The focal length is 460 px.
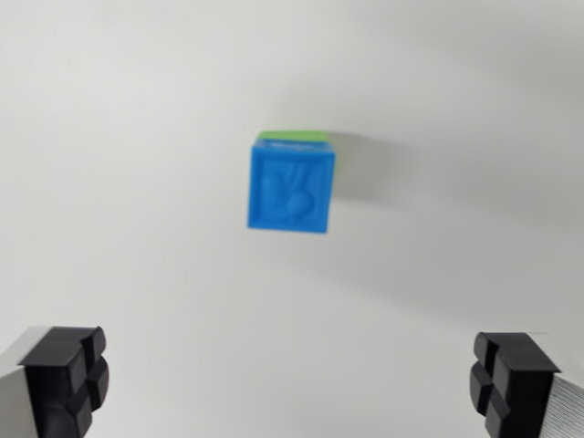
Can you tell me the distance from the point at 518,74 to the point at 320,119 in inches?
6.42

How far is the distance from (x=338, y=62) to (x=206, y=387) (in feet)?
1.071

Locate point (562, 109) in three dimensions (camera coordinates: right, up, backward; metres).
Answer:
(0.217, 0.092, -0.384)

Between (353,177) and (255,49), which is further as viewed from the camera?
(353,177)

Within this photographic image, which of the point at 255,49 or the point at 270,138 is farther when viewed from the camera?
the point at 255,49

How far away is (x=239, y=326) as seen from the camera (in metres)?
0.437

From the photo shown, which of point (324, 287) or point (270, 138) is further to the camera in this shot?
point (324, 287)

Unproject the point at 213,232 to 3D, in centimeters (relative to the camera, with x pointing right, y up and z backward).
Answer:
(-7.6, -1.0, -41.2)

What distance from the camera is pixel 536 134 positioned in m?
0.389

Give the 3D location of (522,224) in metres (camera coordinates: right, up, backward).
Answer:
(0.197, -0.003, -0.411)

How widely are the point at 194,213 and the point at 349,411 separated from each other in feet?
0.820

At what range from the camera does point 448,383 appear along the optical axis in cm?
45.6

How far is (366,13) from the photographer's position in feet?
1.192

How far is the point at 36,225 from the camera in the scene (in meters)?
0.409

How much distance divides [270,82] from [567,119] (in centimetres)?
24.7

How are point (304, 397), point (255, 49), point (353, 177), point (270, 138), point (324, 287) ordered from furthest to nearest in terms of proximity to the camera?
point (304, 397), point (324, 287), point (353, 177), point (255, 49), point (270, 138)

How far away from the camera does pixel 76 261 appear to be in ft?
1.375

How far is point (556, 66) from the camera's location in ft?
1.229

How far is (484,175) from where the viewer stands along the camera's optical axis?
0.399m

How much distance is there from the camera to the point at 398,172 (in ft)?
1.305

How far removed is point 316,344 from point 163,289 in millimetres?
152

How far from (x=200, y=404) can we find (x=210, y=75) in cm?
31.4

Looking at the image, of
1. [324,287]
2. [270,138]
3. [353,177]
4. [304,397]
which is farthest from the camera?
[304,397]
